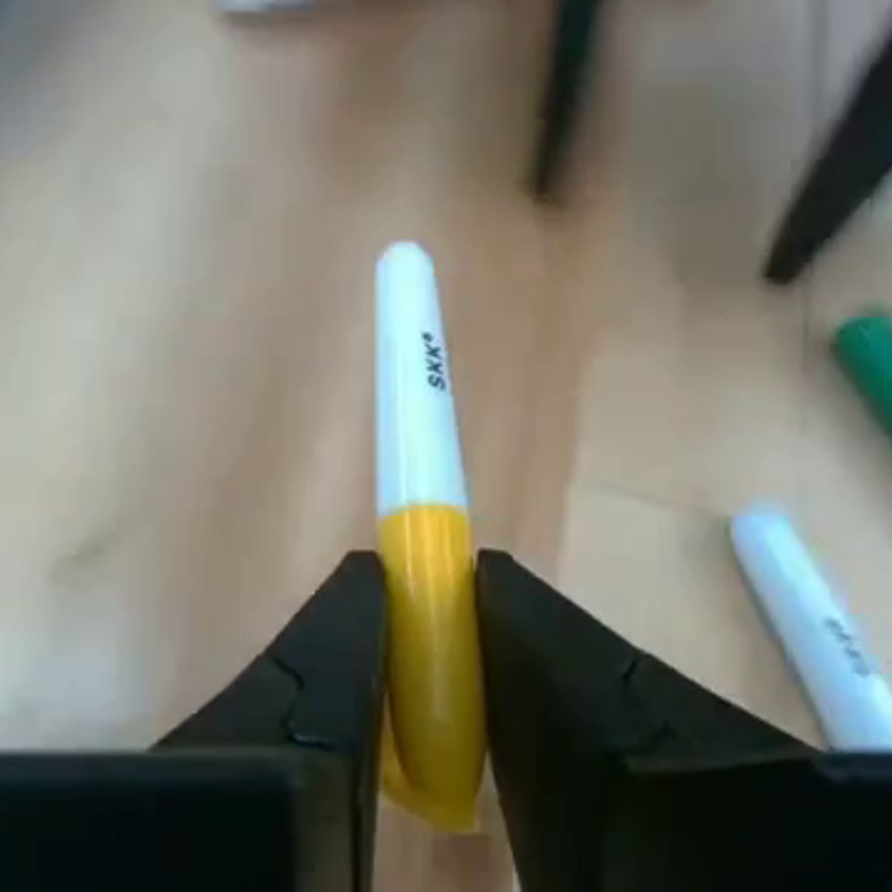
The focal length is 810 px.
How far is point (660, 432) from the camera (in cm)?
15.0
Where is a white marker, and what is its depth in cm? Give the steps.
Position in the image: (858, 707)
Edge pixels: (789, 656), (848, 620)
Size in pixels = √((848 − 789)² + (656 − 620)²) = 69 px
Real size ≈ 1.1 cm
Distance = focal length × real size ÷ size in pixels = 810 × 1.1 ÷ 69 = 12.9 cm
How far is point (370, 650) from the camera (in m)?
0.076
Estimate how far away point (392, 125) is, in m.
0.168
